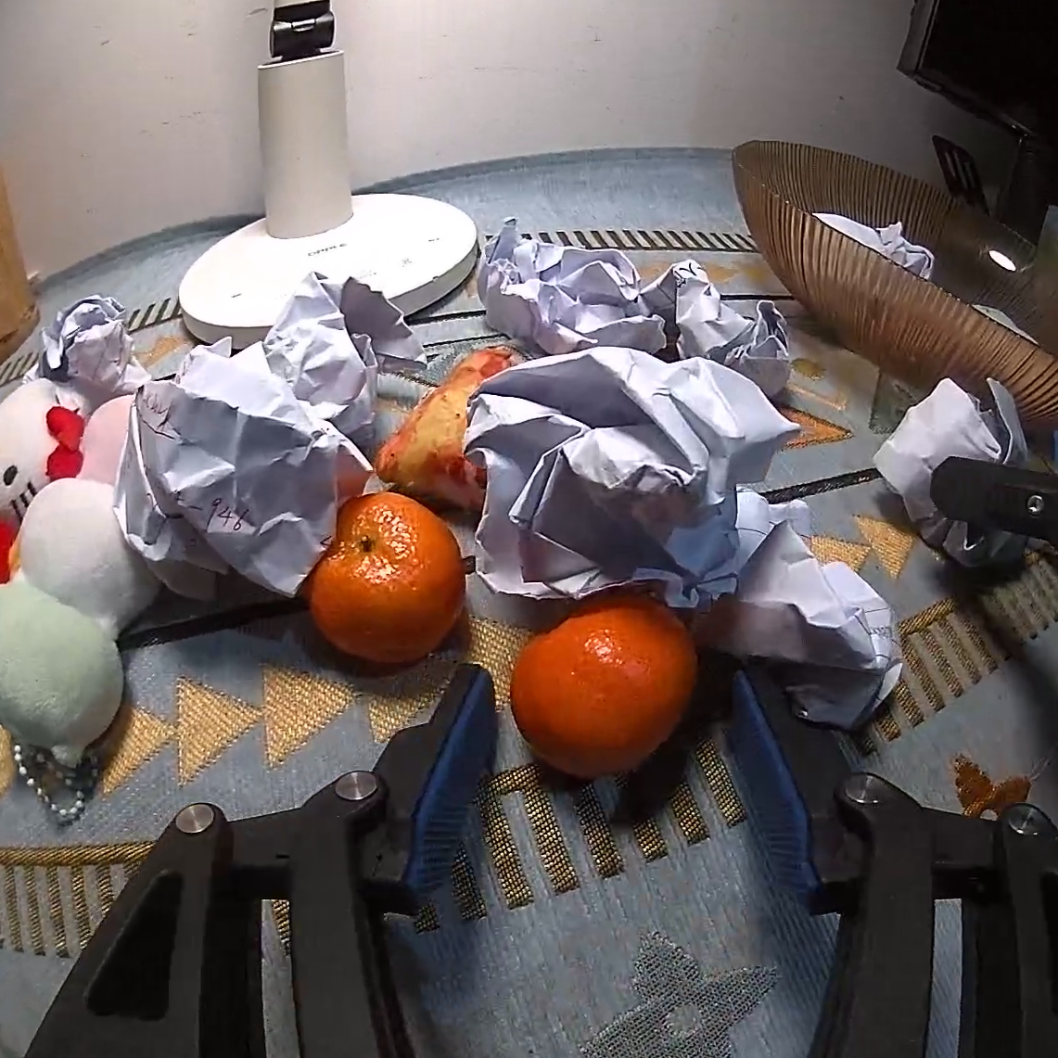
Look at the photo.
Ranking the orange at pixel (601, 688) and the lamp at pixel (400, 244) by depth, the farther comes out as the lamp.
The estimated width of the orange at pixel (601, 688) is 3.7 cm.
